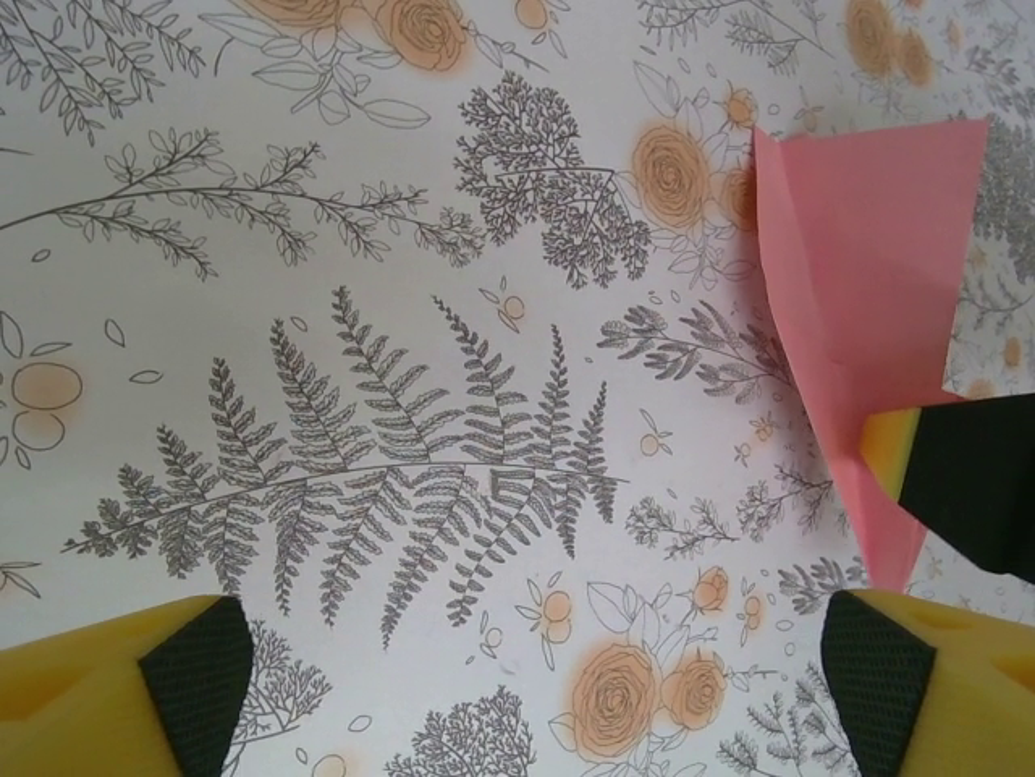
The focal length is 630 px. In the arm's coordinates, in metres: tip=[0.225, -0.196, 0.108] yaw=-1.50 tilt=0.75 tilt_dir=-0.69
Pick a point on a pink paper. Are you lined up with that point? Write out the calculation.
Pink paper: pixel (864, 211)
Spot straight below the gripper: (347, 535)
Offset right in the picture ≈ 0.214 m
Offset up in the picture ≈ 0.119 m
Picture right, in the arm's axes = (cos(yaw), sin(yaw)) = (cos(-1.50), sin(-1.50)) = (0.071, -0.997)
Picture up, in the arm's axes = (-sin(yaw), cos(yaw)) = (0.997, 0.071)
Move = offset right × picture right + offset up × picture up = 0.214 × (0.071, -0.997) + 0.119 × (0.997, 0.071) = (0.134, -0.205) m
Target = tip + move = (0.225, -0.196) + (0.134, -0.205) = (0.359, -0.401) m
Length of the move = √(0.134² + (-0.205)²) = 0.245 m
Lined up (within 0.02 m)? 0.245 ≥ 0.02, so no
